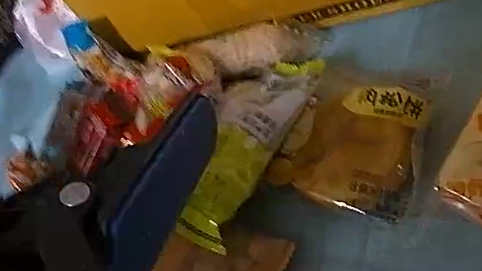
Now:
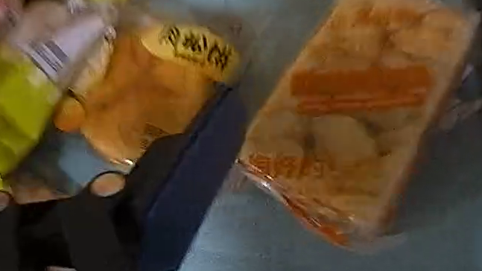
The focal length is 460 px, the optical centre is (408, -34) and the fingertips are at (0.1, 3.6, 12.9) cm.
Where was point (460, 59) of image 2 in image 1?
out of view
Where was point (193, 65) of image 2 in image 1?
[391, 118]
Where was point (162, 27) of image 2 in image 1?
[359, 90]
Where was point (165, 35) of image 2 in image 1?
[364, 96]
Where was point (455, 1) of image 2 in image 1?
out of view
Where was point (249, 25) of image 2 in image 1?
[435, 79]
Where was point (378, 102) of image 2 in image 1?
out of view
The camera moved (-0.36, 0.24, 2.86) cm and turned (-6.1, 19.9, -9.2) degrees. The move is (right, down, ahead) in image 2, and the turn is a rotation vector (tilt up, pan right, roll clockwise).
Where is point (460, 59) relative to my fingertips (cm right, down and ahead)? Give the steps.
Match in image 1: out of view, so can't triangulate
Estimated depth: about 13.7 cm
Right of the camera = (x - centre x) * depth / focal length = (460 - 408) * 13.7 / 460 = 1.5 cm
Down from the camera = (y - centre y) * depth / focal length = (59 - (-34)) * 13.7 / 460 = 2.8 cm
From the fingertips = (right, down, depth) - fingertips = (1.5, 2.8, 13.7) - (0.1, 3.6, 12.9) = (1.4, -0.8, 0.8) cm
Is that point where the fingertips would close? maybe
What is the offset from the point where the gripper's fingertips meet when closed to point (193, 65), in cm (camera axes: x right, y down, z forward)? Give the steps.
Match in image 1: (391, 118)
Lens distortion: too large to triangulate
Estimated depth: about 13.7 cm
Right of the camera: about -7.1 cm
Down from the camera: about 3.3 cm
From the fingertips = (right, down, depth) - fingertips = (-7.1, 3.3, 13.7) - (0.1, 3.6, 12.9) = (-7.2, -0.3, 0.8) cm
Is that point where the fingertips would close? no
